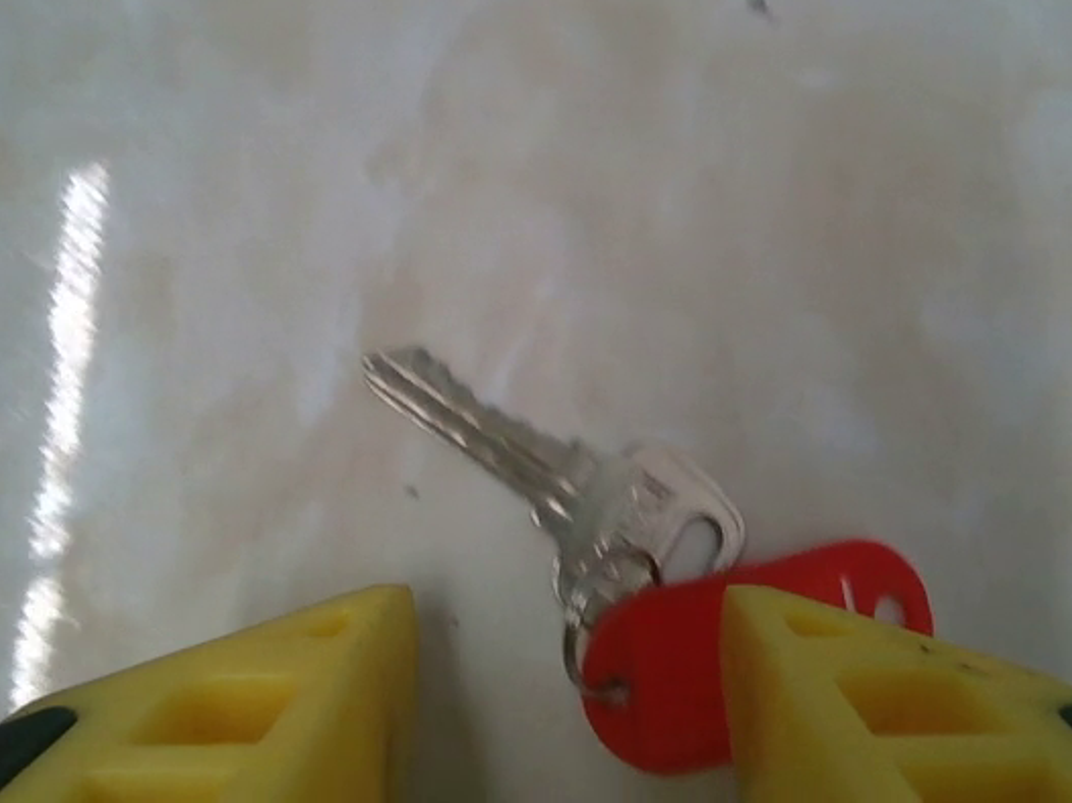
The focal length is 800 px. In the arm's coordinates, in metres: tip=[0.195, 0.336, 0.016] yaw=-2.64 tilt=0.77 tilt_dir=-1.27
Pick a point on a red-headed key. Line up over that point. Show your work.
Red-headed key: pixel (653, 645)
Where the gripper would land: (562, 622)
Offset right in the image ≈ 0.010 m
Offset up in the image ≈ -0.002 m
Image right, in the arm's axes = (cos(yaw), sin(yaw)) = (cos(-2.64), sin(-2.64)) = (-0.877, -0.481)
Image up, in the arm's axes = (-sin(yaw), cos(yaw)) = (0.481, -0.877)
Move = offset right * image right + offset up * image up = 0.010 * (-0.877, -0.481) + (-0.002) * (0.481, -0.877) = (-0.010, -0.003) m
Target = tip + move = (0.195, 0.336) + (-0.010, -0.003) = (0.185, 0.333) m
Distance to move = sqrt((-0.010)^2 + (-0.003)^2) = 0.010 m
Lined up before the move (within 0.02 m)? 0.010 < 0.02, so yes
